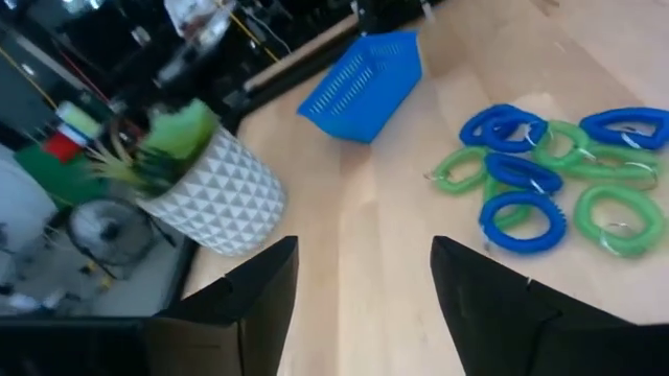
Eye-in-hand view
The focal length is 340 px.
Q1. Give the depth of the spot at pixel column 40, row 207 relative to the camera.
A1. Estimated at 346.6 cm.

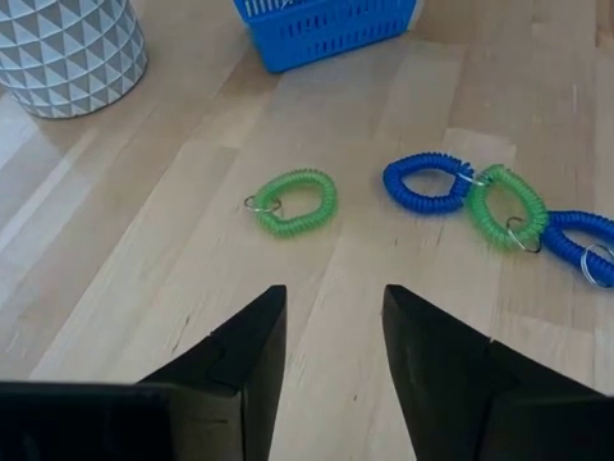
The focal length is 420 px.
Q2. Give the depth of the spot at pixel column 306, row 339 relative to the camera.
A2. Estimated at 22.5 cm.

